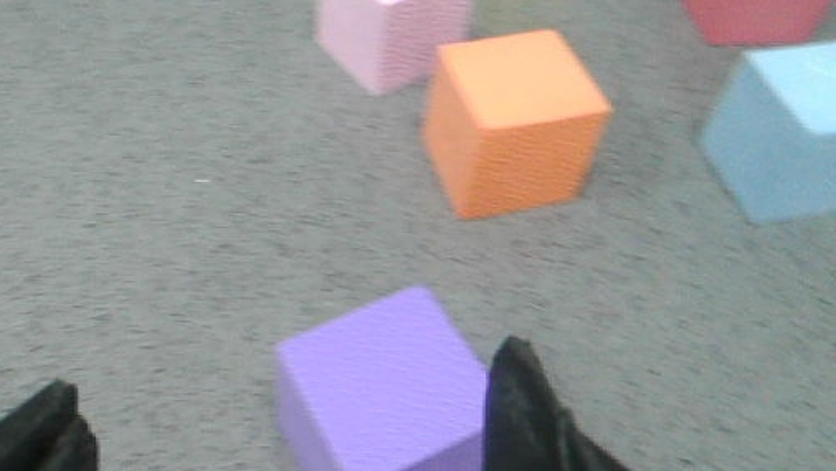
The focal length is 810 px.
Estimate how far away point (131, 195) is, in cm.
40.7
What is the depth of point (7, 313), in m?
0.36
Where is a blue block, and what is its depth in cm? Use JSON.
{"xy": [767, 139], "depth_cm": 37.7}
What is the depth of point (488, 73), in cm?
37.2
